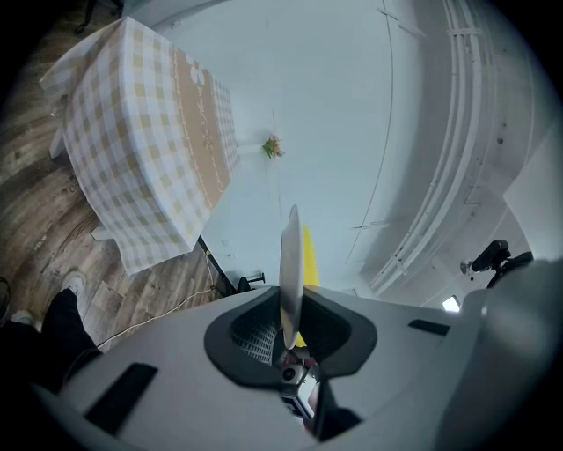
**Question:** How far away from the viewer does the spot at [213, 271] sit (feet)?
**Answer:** 5.8

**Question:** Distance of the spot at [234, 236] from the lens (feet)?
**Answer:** 4.9

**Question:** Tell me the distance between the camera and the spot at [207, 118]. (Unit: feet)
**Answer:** 1.5

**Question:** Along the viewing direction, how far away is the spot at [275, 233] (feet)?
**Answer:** 5.1

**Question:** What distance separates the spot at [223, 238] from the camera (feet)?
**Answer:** 4.9

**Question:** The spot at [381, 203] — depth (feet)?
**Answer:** 4.8

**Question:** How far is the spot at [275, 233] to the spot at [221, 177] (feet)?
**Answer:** 3.3

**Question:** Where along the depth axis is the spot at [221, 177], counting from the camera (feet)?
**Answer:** 2.0

